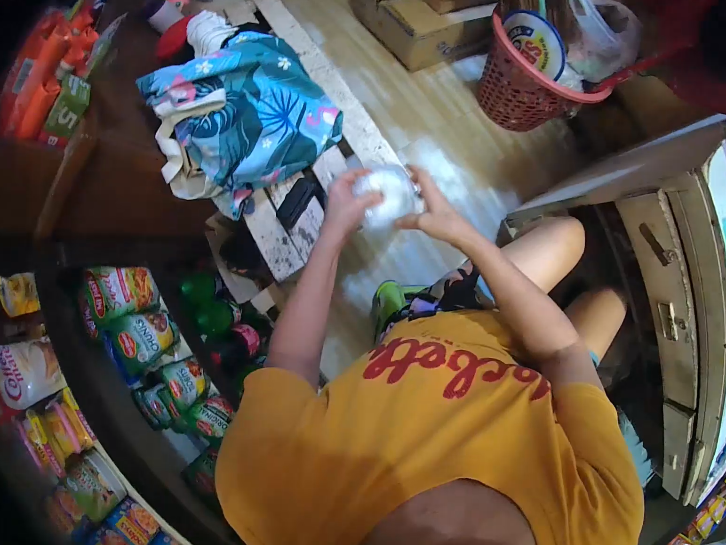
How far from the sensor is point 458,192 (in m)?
0.895

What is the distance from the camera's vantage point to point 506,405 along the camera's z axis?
20.5 cm

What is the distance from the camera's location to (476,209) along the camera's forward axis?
886 mm

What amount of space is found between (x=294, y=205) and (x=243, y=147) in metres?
0.187

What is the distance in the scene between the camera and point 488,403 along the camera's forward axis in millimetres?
213

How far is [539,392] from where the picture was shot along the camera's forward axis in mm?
207

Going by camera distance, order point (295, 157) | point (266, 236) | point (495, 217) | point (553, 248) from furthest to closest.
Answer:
point (495, 217) → point (266, 236) → point (295, 157) → point (553, 248)

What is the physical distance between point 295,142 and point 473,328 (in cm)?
48.7

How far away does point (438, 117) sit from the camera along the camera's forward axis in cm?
87.8

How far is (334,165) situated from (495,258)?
1.353 ft

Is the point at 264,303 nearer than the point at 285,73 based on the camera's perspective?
No

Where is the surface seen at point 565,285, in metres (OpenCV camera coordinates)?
(0.731, 0.051, 0.865)

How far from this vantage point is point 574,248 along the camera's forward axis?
1.378ft

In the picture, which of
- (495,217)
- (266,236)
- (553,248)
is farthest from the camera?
(495,217)

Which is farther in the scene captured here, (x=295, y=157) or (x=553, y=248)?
(x=295, y=157)

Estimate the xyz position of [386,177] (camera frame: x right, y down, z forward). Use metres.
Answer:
(0.035, -0.149, 0.439)

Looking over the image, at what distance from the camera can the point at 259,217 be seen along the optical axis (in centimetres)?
62.3

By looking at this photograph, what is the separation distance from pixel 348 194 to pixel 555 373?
0.379 meters

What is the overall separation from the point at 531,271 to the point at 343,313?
0.654m

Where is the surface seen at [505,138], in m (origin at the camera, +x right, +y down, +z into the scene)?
(0.484, -0.476, 0.842)

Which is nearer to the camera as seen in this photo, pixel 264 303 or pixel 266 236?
pixel 266 236

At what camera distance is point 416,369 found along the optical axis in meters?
0.259

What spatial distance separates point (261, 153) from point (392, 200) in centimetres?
27.8
